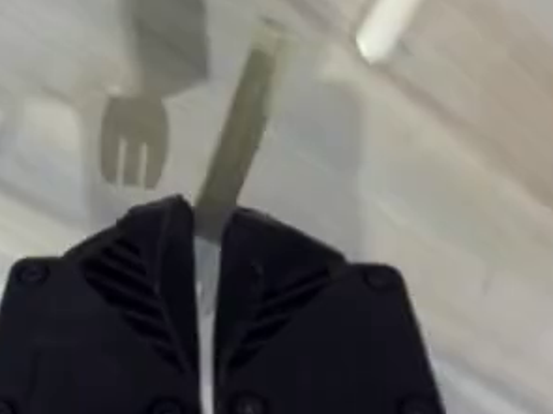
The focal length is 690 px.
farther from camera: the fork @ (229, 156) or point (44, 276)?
fork @ (229, 156)

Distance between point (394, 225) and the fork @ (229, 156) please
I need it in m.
0.131

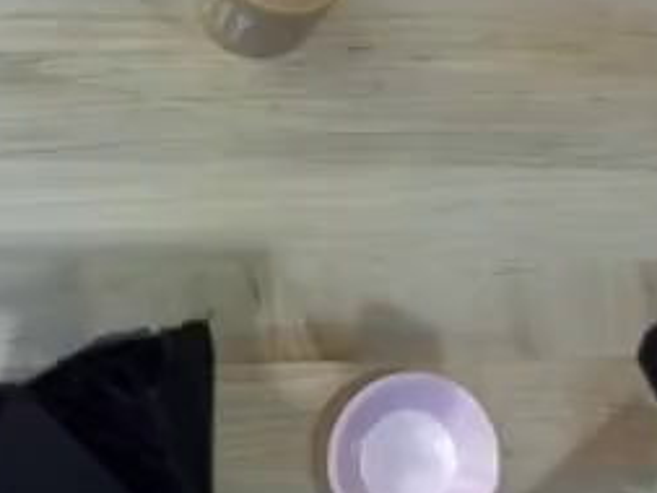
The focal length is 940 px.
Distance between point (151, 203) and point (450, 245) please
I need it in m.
0.141

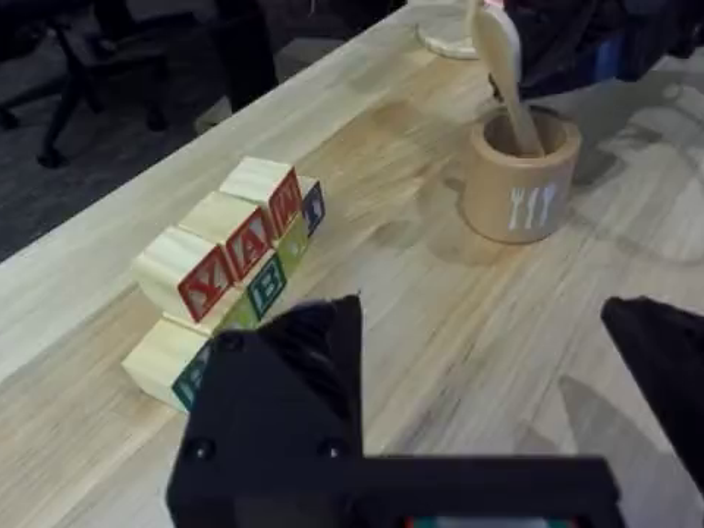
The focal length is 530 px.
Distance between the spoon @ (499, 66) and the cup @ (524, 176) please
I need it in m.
0.056

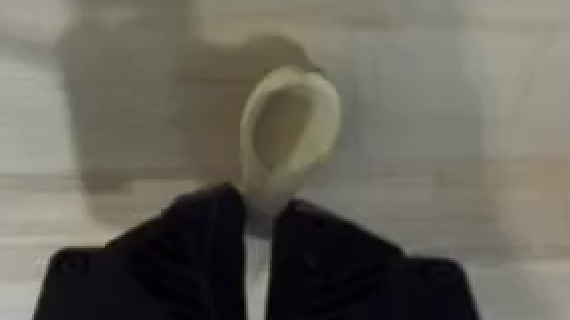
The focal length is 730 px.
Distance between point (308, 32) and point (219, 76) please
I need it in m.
0.027

